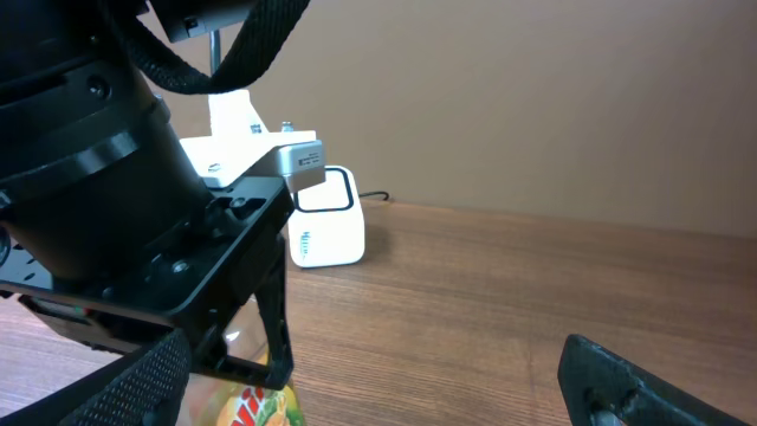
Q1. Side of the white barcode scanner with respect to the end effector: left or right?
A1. left

